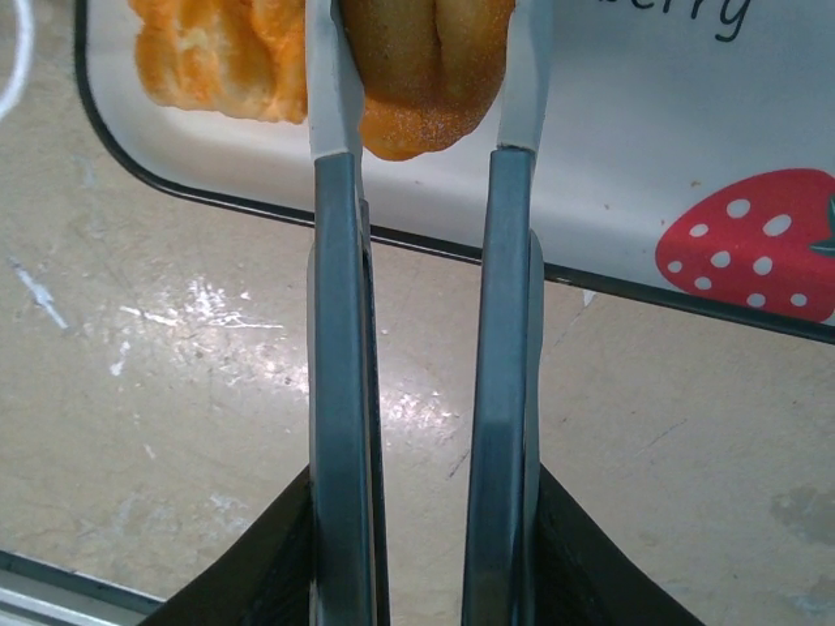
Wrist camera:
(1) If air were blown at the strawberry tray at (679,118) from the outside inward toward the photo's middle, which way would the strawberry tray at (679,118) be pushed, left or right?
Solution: left
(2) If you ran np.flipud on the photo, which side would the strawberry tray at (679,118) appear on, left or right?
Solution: right
